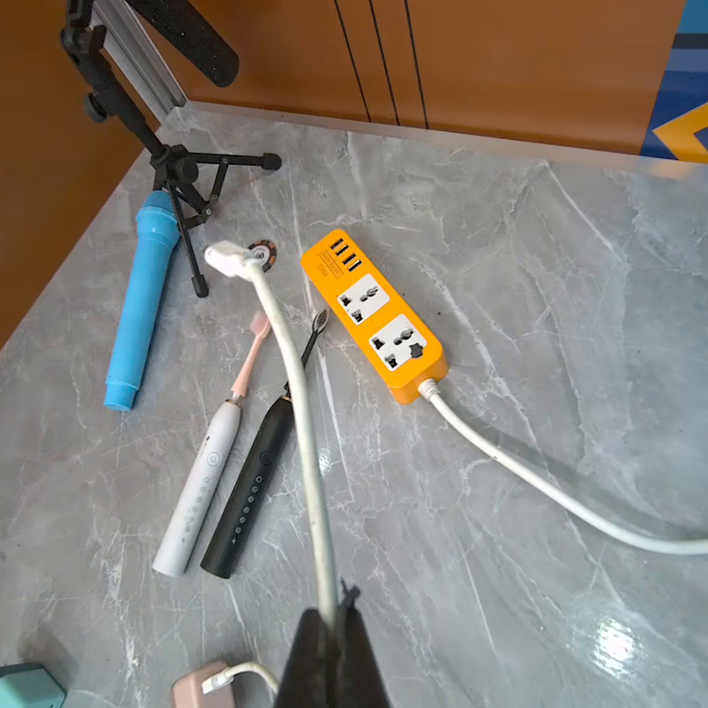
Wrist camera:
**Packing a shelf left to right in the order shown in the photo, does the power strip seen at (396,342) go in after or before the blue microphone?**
after

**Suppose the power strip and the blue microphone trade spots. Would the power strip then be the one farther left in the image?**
yes

